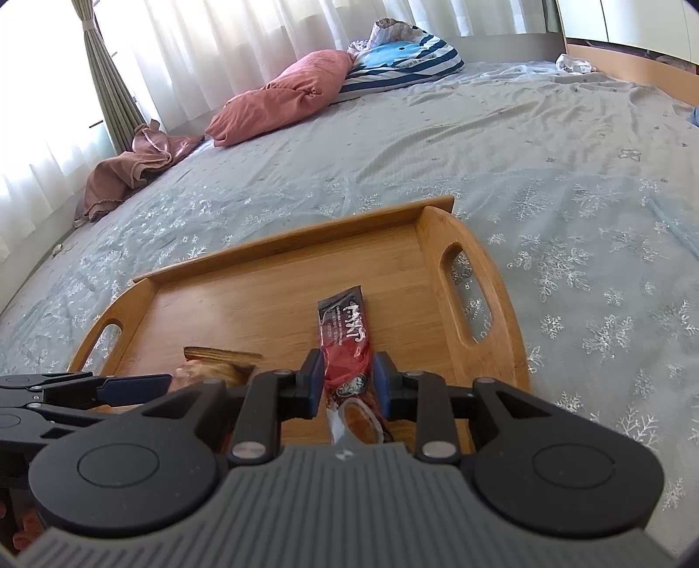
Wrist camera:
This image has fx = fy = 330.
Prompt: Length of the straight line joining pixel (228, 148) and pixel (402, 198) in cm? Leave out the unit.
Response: 84.5

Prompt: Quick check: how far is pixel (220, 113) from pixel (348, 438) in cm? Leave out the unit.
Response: 117.0

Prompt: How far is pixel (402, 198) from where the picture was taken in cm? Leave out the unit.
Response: 34.8

